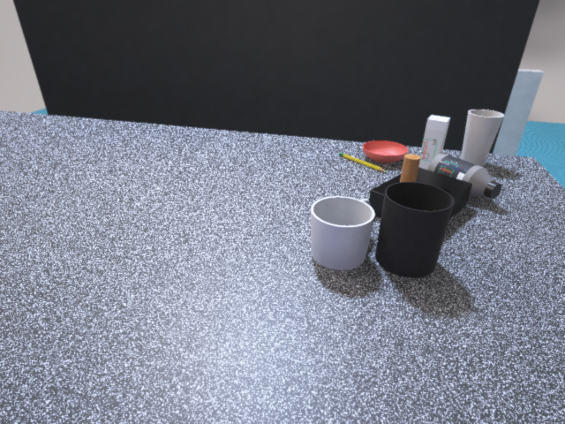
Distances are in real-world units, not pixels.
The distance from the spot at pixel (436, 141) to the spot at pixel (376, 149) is 17 cm.
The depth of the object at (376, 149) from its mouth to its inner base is 2 cm.
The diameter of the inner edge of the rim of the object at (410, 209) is 8 cm.
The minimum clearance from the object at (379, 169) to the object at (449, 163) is 9 cm.
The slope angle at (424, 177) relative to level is 0 deg.
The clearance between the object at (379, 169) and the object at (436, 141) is 6 cm.
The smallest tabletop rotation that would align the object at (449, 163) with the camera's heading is 31 deg.
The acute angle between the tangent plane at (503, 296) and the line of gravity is 90 deg.
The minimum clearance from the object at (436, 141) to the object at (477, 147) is 9 cm.
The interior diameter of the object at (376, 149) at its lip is 10 cm.
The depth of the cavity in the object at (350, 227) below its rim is 7 cm.
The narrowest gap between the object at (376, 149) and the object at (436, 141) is 4 cm.
